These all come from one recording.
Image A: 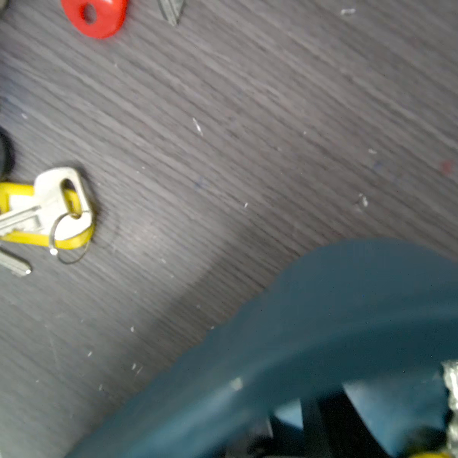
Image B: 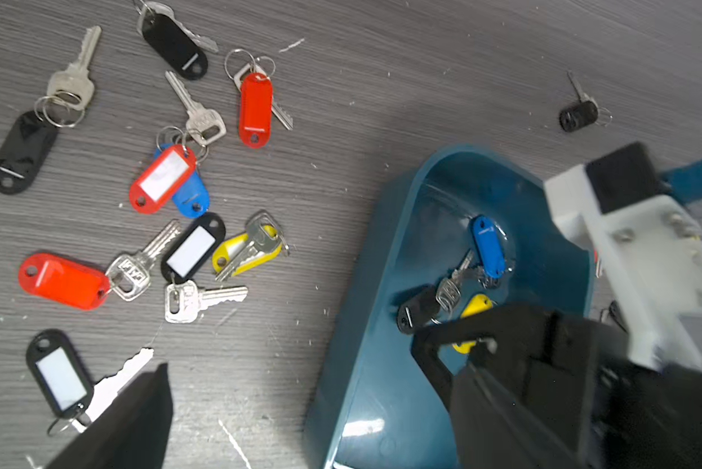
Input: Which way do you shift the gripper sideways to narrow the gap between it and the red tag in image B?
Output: left
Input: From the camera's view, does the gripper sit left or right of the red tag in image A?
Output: right
